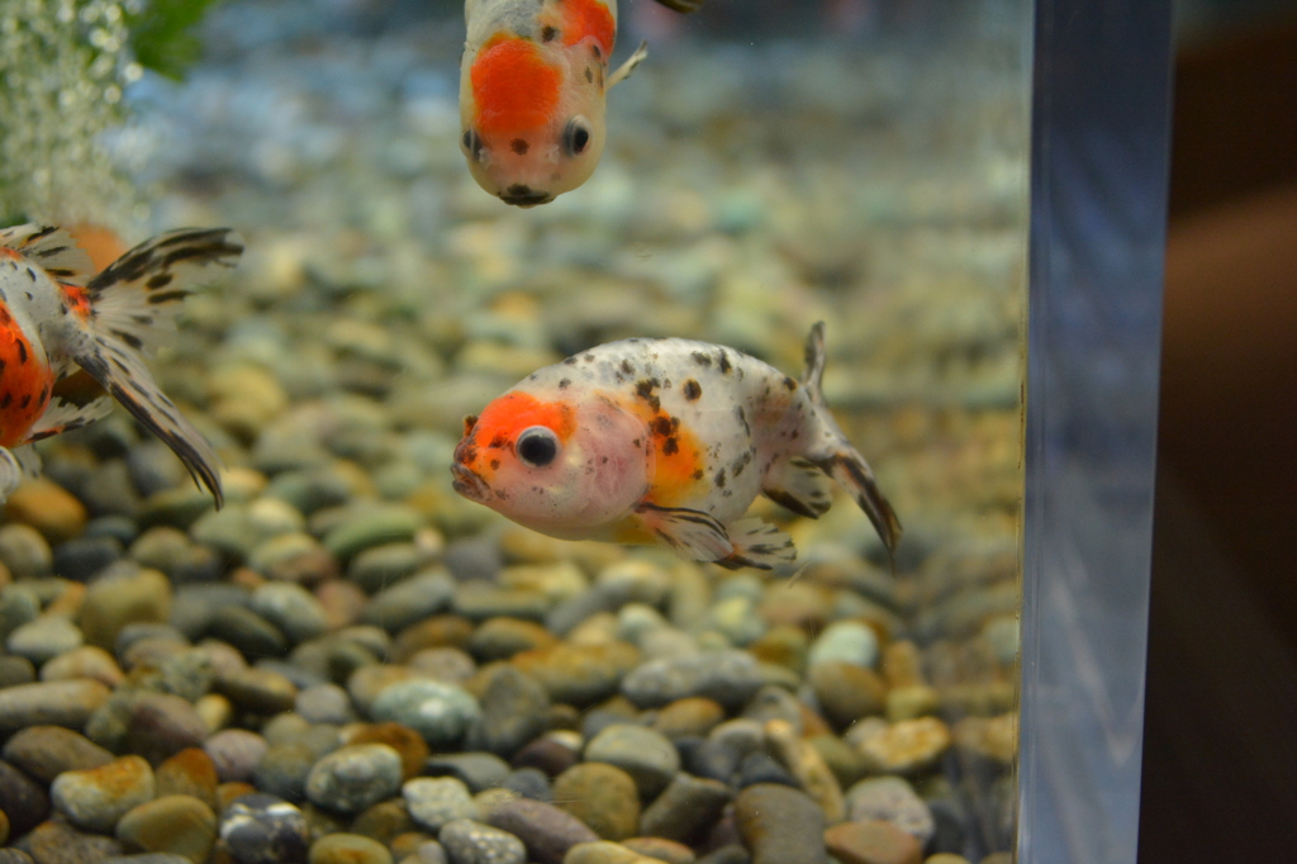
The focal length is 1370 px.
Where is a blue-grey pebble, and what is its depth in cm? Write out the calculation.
Pixel: (695, 680)
Edges: (622, 686), (760, 673)
Size in pixels = sqrt((760 - 622)^2 + (686 - 673)^2) = 139 px
Real size ≈ 2.7 cm
Depth = focal length * real size / size in pixels = 1370 * 2.7 / 139 = 26.6 cm
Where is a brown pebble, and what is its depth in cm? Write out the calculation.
Pixel: (397, 743)
Edges: (360, 726), (427, 760)
Size in pixels = sqrt((427 - 360)^2 + (760 - 726)^2) = 75 px
Real size ≈ 1.3 cm
Depth = focal length * real size / size in pixels = 1370 * 1.3 / 75 = 23.7 cm
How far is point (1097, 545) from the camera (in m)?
0.16
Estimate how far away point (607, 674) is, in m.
0.26
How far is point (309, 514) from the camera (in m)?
0.32
